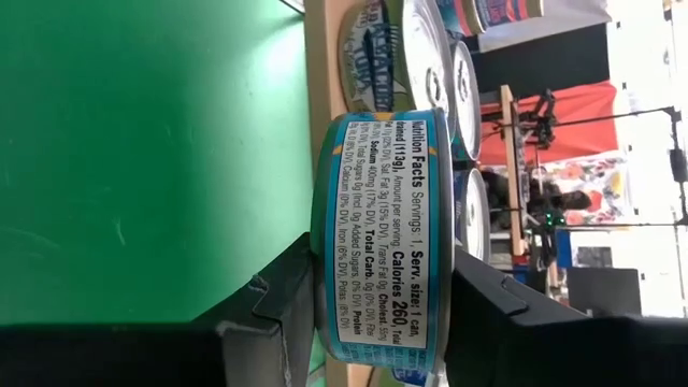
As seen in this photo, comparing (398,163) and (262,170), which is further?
(262,170)

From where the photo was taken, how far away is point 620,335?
1.49 inches

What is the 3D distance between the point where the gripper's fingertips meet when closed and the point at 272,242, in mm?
233

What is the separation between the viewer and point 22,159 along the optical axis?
0.17m

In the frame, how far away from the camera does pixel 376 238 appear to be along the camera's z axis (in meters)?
0.08

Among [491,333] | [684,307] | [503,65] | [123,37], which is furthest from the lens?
[503,65]

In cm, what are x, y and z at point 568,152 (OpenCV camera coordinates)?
(264.1, -44.9, 405.7)

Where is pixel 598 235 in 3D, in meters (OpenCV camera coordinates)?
(2.816, 0.500, 3.810)

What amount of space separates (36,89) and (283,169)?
0.20 m

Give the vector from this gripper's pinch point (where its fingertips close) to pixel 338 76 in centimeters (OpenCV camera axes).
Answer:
(-1.2, -7.1, 5.2)

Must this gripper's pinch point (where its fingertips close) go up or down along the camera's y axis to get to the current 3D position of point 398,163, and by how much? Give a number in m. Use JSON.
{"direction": "up", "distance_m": 0.025}

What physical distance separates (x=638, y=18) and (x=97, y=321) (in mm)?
5326

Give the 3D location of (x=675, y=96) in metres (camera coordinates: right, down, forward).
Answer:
(3.496, -0.987, 3.633)

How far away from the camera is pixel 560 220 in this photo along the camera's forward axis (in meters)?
3.00

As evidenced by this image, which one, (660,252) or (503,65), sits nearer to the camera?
(660,252)

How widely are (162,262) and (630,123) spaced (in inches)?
191.89

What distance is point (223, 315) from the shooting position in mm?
60

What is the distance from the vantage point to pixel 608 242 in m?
3.77

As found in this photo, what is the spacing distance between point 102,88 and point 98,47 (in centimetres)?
2.5

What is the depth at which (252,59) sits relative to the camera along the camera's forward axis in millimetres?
322

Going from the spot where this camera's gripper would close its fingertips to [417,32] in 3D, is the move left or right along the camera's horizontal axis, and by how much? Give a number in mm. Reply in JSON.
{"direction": "right", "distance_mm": 25}

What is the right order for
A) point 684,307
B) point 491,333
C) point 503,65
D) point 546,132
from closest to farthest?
1. point 491,333
2. point 546,132
3. point 684,307
4. point 503,65

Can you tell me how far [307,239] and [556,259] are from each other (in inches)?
140.48

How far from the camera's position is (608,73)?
12.984ft

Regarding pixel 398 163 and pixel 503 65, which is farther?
pixel 503 65

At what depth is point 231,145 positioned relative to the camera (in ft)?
0.97

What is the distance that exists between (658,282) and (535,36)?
10.253 feet
